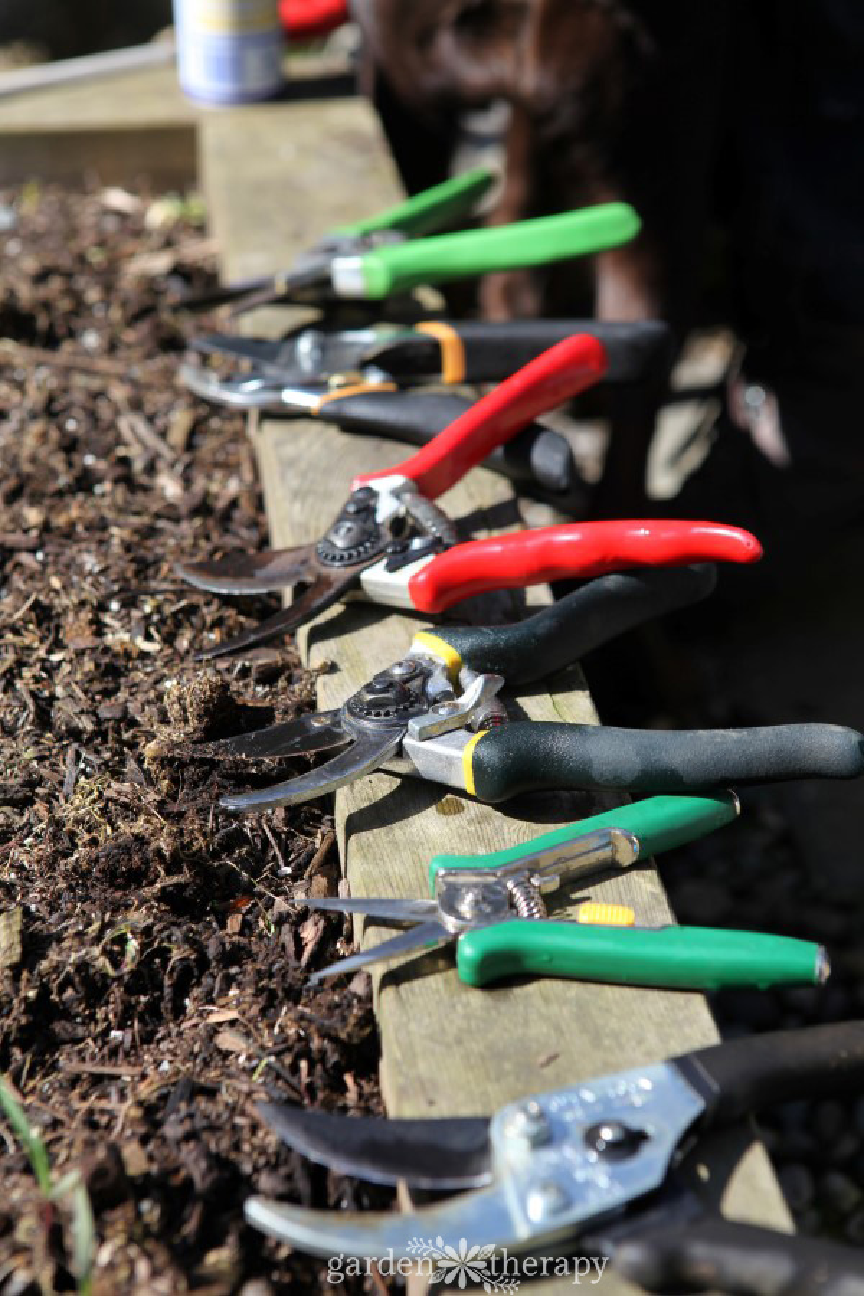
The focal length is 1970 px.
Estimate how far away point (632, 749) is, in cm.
67.0
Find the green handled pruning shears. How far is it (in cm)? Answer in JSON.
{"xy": [576, 948], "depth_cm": 61.4}
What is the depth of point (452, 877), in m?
0.64
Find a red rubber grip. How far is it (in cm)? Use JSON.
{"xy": [572, 556], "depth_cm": 73.4}
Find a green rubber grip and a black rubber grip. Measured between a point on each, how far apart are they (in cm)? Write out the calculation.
Green rubber grip: at (638, 956), depth ≈ 61.4 cm
Black rubber grip: at (576, 621), depth ≈ 72.6 cm
Gap in the image plane ≈ 10.7 cm
Depth gap = 72.6 - 61.4 = 11.2 cm
Straight-line distance = sqrt(gap in the image plane^2 + depth gap^2) = sqrt(10.7^2 + 11.2^2) = 15.5 cm
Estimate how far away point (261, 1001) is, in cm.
65.8
